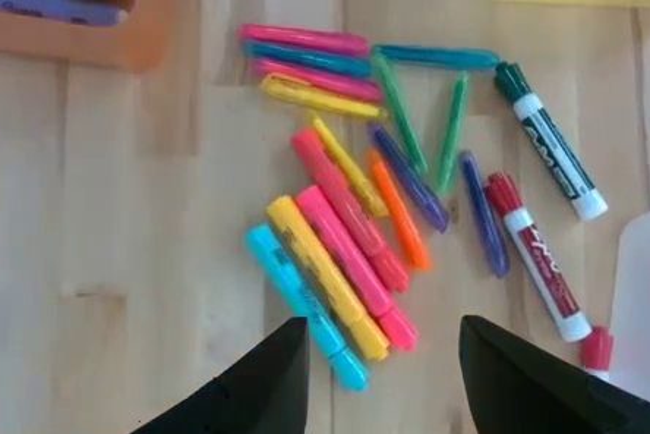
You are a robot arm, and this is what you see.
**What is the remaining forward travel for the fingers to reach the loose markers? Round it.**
around 7 inches

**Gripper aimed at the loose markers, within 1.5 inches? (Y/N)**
N

